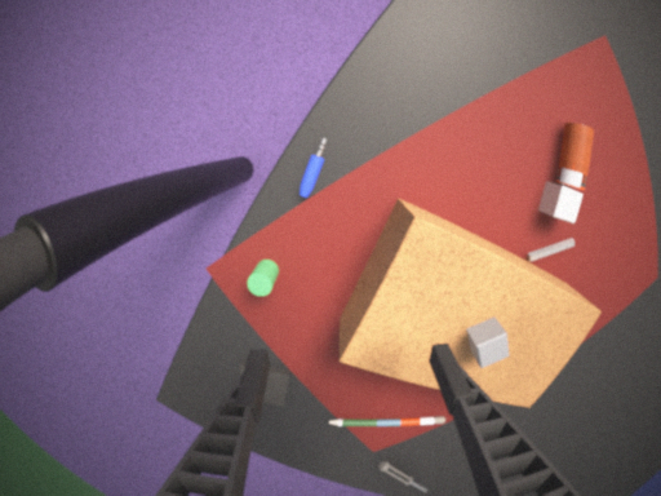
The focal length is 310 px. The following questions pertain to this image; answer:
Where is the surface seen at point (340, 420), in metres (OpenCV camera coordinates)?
(0.010, 0.180, 0.292)

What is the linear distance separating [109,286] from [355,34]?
1.41 metres

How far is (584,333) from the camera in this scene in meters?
0.19

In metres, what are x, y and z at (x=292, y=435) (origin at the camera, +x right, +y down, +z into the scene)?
(-0.044, 0.216, 0.312)

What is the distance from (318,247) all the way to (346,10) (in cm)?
93.8

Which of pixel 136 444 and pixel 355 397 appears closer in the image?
pixel 355 397

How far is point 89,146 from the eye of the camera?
95.0cm

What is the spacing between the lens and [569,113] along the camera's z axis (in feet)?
0.61

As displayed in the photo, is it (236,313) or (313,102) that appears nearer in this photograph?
(236,313)

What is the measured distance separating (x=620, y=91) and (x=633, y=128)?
3.9 centimetres

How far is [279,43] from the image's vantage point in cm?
83.4

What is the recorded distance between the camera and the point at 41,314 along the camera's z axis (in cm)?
126.5

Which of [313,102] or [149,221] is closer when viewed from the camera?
[149,221]

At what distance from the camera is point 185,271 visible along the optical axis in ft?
3.65

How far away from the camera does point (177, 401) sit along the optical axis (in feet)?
1.00

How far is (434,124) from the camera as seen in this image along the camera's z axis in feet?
0.65

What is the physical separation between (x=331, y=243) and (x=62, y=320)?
6.141ft
